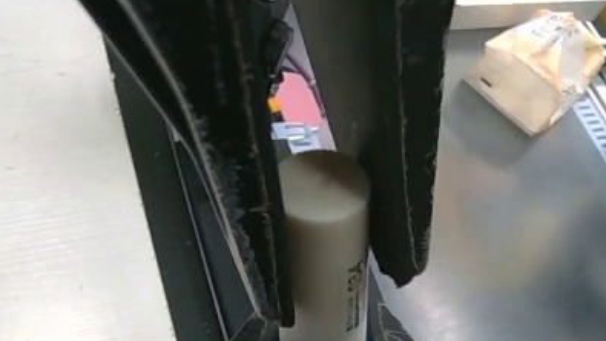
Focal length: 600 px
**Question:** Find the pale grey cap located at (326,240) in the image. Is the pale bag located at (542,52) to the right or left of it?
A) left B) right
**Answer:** B

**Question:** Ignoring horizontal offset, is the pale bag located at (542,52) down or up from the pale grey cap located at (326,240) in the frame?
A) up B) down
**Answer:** A

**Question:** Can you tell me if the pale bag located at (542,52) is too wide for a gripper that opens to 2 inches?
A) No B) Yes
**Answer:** B

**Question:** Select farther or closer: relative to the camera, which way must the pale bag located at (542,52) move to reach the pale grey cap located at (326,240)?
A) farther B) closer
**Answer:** B

